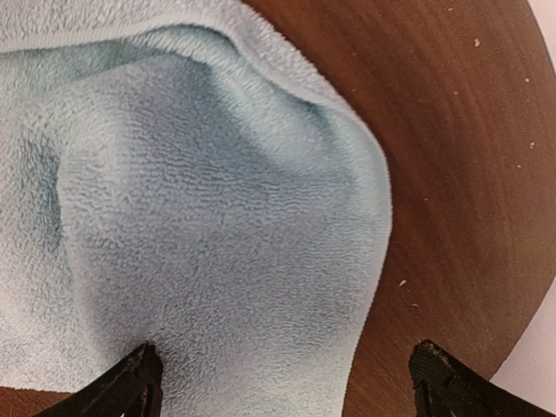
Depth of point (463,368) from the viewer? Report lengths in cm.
6.6 cm
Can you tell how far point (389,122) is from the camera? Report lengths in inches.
5.4 in
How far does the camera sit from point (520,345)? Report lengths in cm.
29.4 cm
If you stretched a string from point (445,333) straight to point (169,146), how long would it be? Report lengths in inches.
8.5 in
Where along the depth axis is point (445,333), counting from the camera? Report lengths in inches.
7.2 in
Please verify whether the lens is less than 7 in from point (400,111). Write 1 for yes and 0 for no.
1
